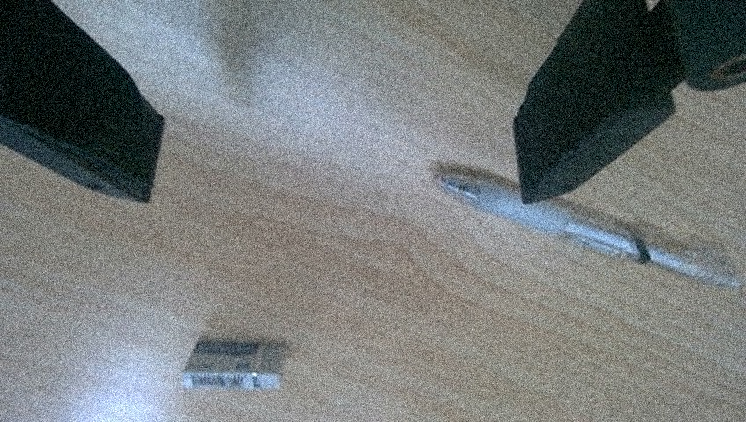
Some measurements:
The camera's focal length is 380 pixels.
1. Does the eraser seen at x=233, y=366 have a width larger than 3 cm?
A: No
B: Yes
A
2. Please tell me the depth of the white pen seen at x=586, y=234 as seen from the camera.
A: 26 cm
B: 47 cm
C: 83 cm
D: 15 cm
D
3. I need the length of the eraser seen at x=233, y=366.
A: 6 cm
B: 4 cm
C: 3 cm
B
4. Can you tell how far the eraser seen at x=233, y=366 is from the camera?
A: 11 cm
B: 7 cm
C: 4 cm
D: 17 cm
D
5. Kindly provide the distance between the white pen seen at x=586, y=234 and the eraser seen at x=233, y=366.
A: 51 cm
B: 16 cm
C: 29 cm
B
